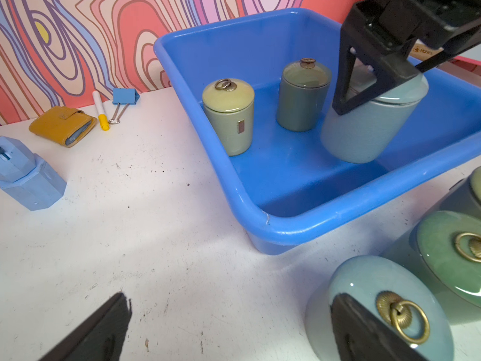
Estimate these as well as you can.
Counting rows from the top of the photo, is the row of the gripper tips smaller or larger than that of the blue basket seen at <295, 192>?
larger
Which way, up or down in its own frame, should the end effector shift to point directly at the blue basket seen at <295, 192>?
down
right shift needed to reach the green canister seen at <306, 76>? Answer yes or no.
yes
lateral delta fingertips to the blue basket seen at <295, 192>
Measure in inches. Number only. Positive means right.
3.9
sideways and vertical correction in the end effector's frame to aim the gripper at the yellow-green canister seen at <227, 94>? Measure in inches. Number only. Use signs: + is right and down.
[-0.1, -2.2]
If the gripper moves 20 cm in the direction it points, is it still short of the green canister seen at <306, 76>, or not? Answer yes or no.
yes
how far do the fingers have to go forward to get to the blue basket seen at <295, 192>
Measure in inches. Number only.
8.6
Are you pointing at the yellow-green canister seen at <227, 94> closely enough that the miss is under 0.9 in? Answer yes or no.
no
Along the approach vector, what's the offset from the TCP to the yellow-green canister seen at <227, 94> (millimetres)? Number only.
263
